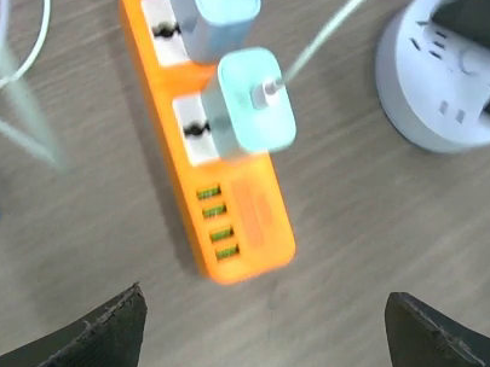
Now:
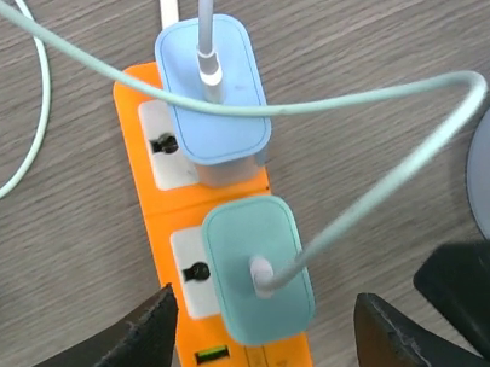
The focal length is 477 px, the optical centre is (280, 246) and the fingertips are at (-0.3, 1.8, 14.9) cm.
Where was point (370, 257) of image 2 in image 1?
[313, 133]
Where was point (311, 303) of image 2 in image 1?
[293, 122]
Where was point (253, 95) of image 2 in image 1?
out of view
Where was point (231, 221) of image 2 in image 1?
[240, 60]
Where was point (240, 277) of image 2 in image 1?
[247, 99]
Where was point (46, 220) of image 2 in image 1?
[53, 102]
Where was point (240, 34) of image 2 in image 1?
out of view
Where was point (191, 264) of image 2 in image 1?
[190, 125]
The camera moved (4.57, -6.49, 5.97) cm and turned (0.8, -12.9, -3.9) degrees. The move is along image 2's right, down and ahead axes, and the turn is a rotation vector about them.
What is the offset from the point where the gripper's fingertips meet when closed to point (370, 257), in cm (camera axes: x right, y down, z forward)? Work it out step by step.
Same point in image 1: (313, 133)
Lens distortion: small
Corrected for the turn = (313, 133) rotated by (-0.8, 12.9, 3.9) degrees = (432, 142)
Parallax in y = 142 - 257 = -115 px
Pixels from centre = 142 - 246 = -104 px
Depth = (focal length * move down - pixels from centre * move ahead) / parallax = (477 * (-6.49) - (-104) * 5.97) / (-115) = (-3095.73 - (-620.88)) / (-115) = -2474.85 / (-115) = 21.5 cm
Right of the camera = (x - centre x) * depth / focal length = (370 - 280) * 21.5 / 477 = 4.1 cm
Down from the camera = (y - centre y) * depth / focal length = (257 - 246) * 21.5 / 477 = 0.5 cm
Offset = (right, down, depth) - fingertips = (4.1, 0.5, 21.5) - (-0.3, 1.8, 14.9) = (4.4, -1.3, 6.6) cm
Between the fingers? no
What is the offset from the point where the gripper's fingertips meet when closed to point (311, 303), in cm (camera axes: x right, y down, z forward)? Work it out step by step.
Same point in image 1: (293, 122)
Lens distortion: small
Corrected for the turn = (293, 122) rotated by (-0.8, 12.9, 3.9) degrees = (411, 130)
Parallax in y = 130 - 303 = -173 px
Pixels from centre = 130 - 246 = -116 px
Depth = (focal length * move down - pixels from centre * move ahead) / parallax = (477 * (-6.49) - (-116) * 5.97) / (-173) = (-3095.73 - (-692.52)) / (-173) = -2403.21 / (-173) = 13.9 cm
Right of the camera = (x - centre x) * depth / focal length = (311 - 280) * 13.9 / 477 = 0.9 cm
Down from the camera = (y - centre y) * depth / focal length = (303 - 246) * 13.9 / 477 = 1.7 cm
Offset = (right, down, depth) - fingertips = (0.9, 1.7, 13.9) - (-0.3, 1.8, 14.9) = (1.2, -0.1, -1.0) cm
Between the fingers? yes
